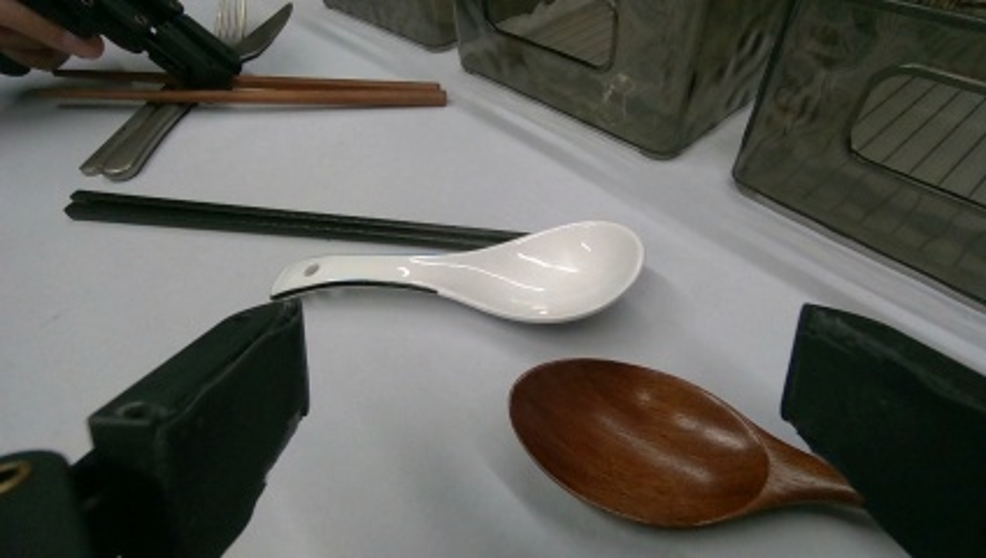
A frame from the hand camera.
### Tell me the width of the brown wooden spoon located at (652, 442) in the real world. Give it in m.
Best guess: 0.036 metres.

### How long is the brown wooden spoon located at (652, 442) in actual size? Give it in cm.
Estimated 7.6 centimetres.

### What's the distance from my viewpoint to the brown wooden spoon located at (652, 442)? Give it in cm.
The depth is 13.0 centimetres.

